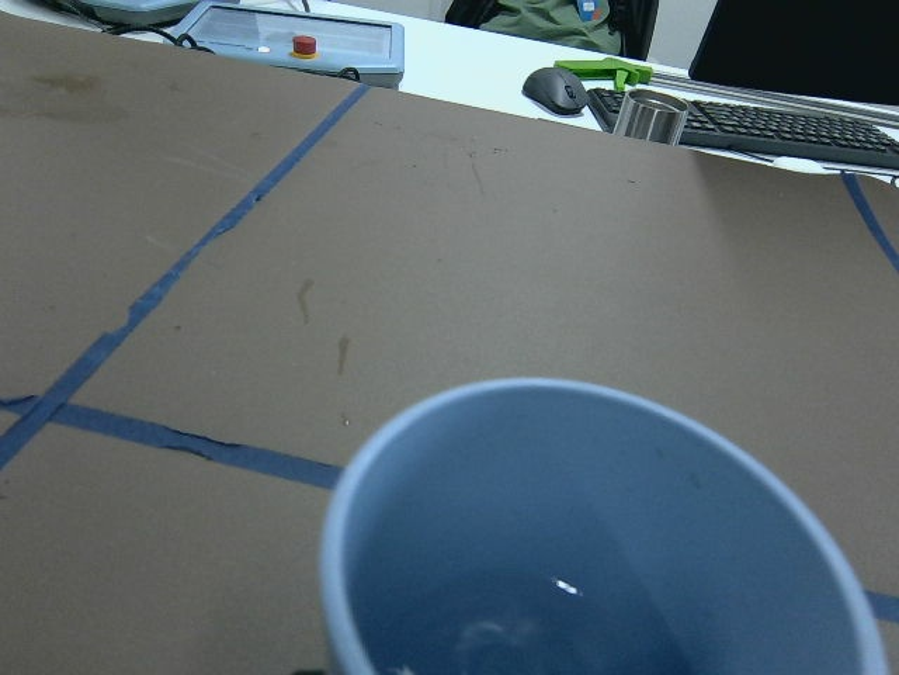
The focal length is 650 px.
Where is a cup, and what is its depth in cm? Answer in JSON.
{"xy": [653, 116], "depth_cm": 54.8}
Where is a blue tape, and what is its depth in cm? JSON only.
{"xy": [107, 343], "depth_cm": 26.7}
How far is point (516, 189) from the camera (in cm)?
43.3
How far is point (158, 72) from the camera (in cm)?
51.1
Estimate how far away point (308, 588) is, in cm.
19.6
